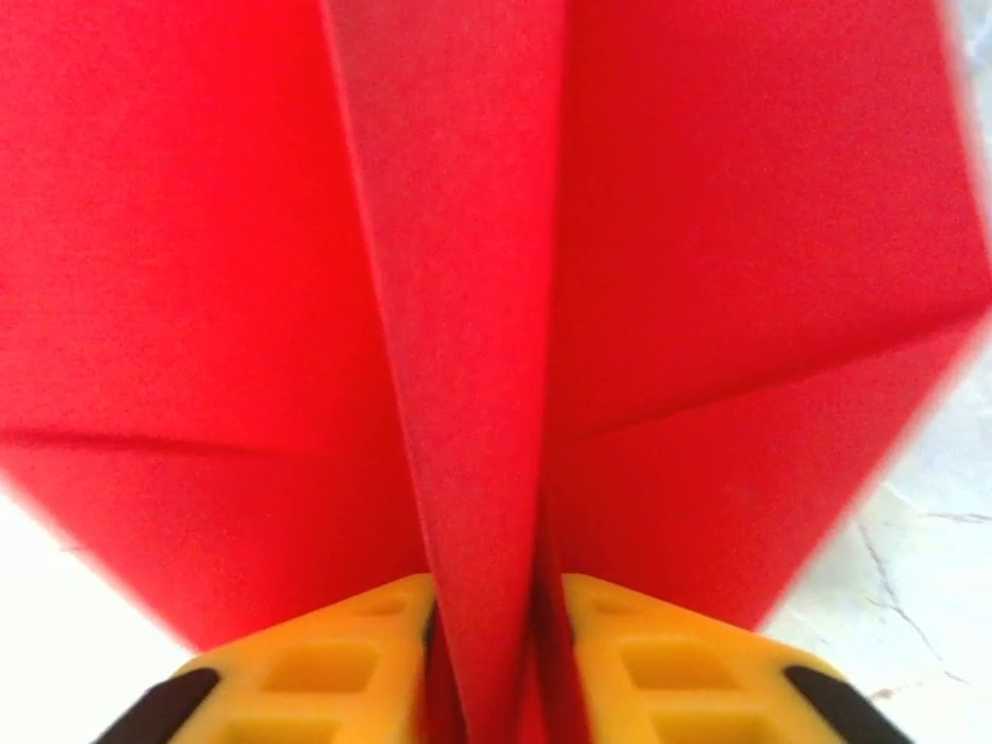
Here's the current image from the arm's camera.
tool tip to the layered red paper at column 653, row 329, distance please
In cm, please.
roughly 5 centimetres
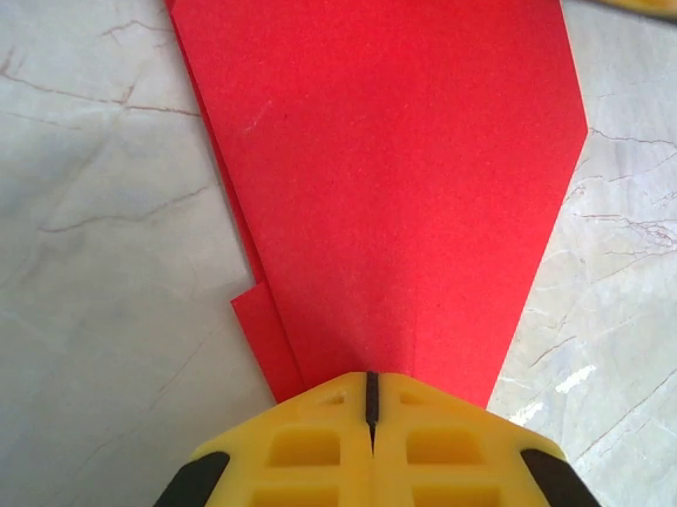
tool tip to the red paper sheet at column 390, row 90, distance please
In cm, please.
roughly 6 centimetres
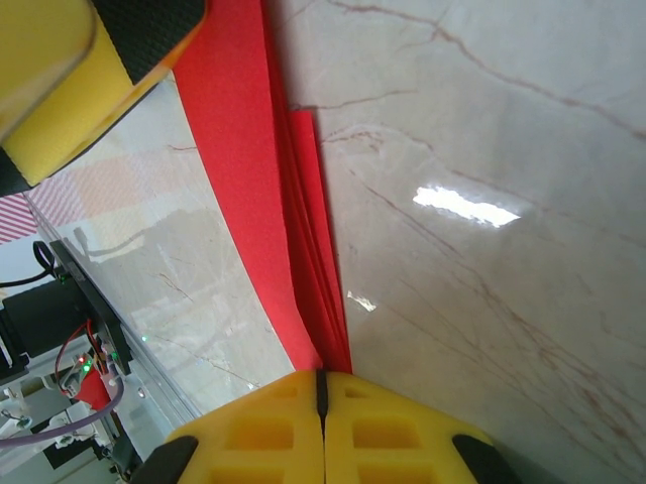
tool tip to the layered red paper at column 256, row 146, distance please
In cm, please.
roughly 6 centimetres
